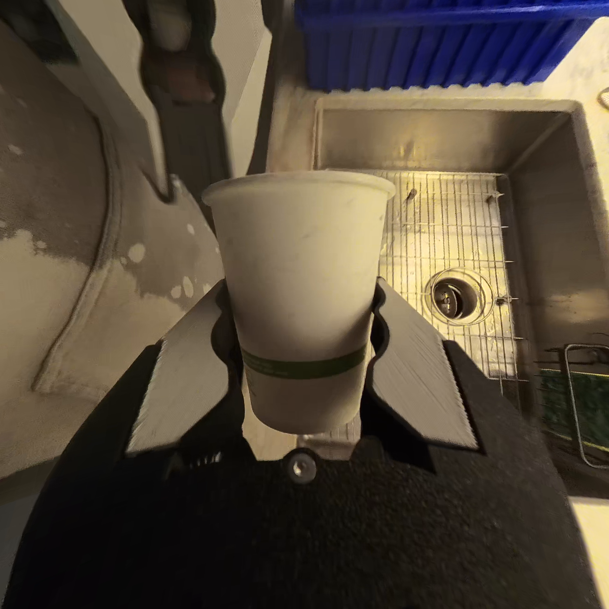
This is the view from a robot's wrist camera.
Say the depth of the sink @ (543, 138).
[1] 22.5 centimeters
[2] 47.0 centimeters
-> 2
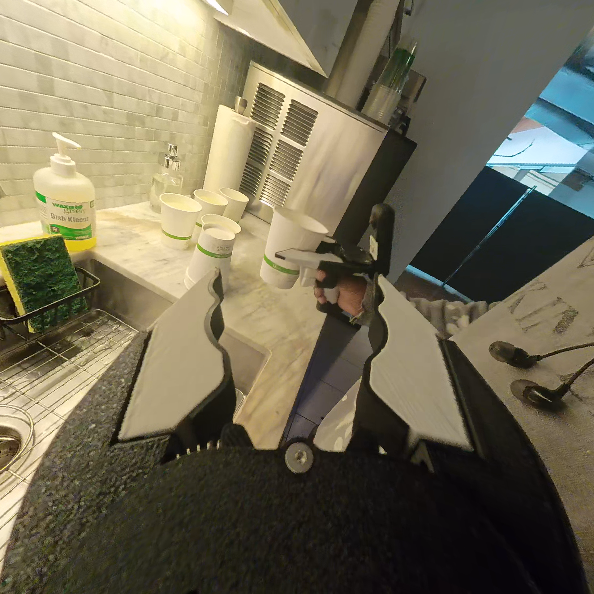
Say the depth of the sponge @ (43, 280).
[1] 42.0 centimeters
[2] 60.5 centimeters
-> 1
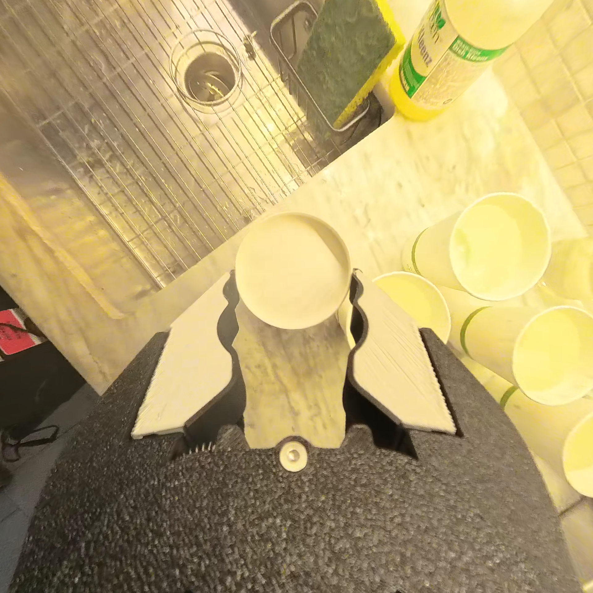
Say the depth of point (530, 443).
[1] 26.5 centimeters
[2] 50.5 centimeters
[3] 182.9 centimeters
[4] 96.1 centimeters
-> 1
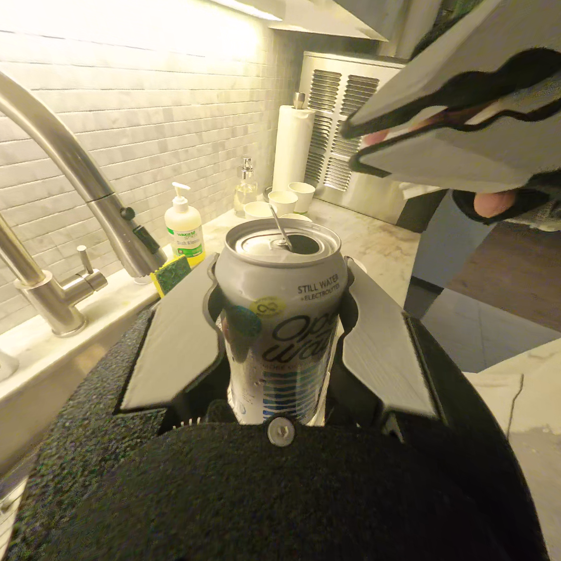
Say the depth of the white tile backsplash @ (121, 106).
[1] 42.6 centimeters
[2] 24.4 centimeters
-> 1
